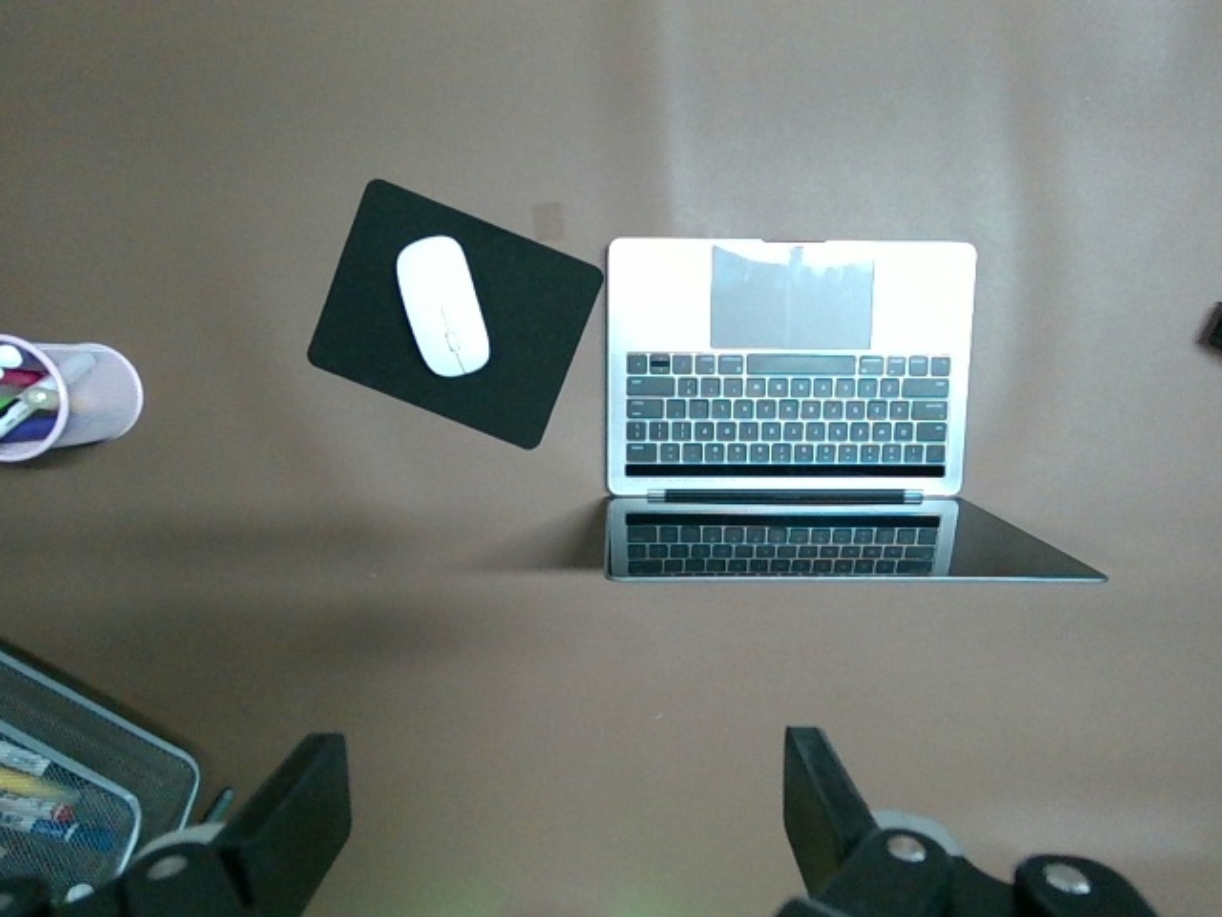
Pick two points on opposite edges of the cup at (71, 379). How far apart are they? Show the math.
Actual size ≈ 7.8 cm
Edges: (71, 344), (71, 444)
Apparent size = 444 − 344 = 100 px
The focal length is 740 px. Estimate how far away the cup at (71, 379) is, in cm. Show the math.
Distance from the camera = focal length × actual size / apparent size = 740 × 7.8 / 100 = 57.7 cm
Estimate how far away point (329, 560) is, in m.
0.639
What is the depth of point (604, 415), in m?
0.625
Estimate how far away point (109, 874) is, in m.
0.607
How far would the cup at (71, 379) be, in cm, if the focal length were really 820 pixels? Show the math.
Distance from the camera = focal length × actual size / apparent size = 820 × 7.8 / 100 = 64.0 cm
